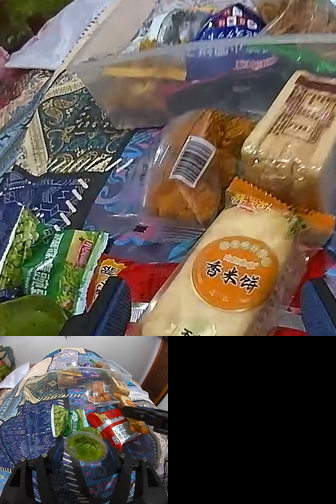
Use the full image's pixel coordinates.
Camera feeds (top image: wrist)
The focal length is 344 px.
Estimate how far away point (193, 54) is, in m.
0.191
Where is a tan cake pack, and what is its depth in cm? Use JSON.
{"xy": [307, 134], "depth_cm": 14.3}
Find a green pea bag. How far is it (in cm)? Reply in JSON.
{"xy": [47, 272], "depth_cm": 17.5}
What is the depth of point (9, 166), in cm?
31.6
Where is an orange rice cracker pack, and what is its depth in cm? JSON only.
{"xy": [224, 305], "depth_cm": 11.0}
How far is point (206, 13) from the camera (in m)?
0.241
